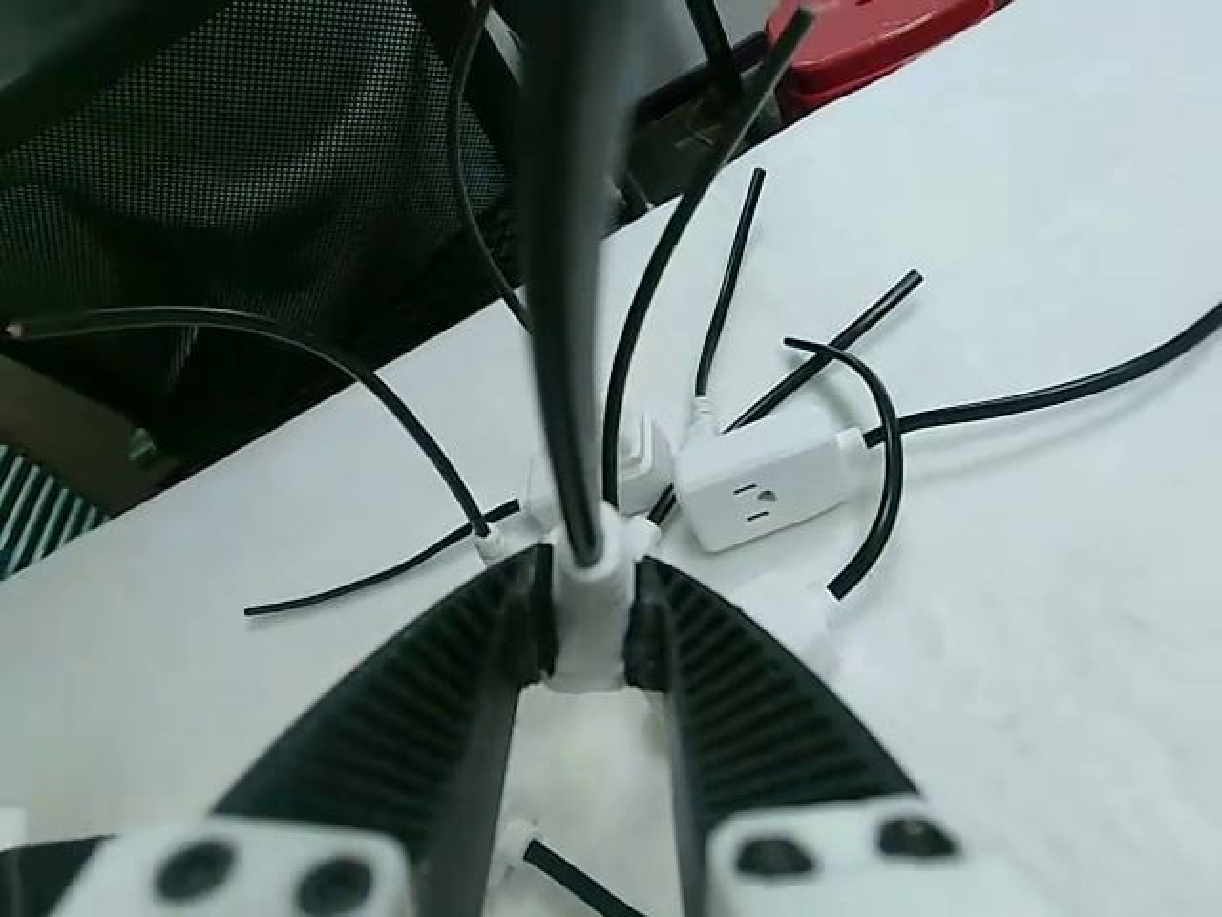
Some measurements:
What's the actual width across the white plug at (749, 482)?
1: 0.306 m
2: 0.033 m
3: 0.070 m
4: 0.146 m
Answer: 2: 0.033 m
In this picture, how far from the camera is the white plug at (749, 482)?
1: 0.260 m
2: 0.129 m
3: 0.524 m
4: 0.064 m
Answer: 1: 0.260 m
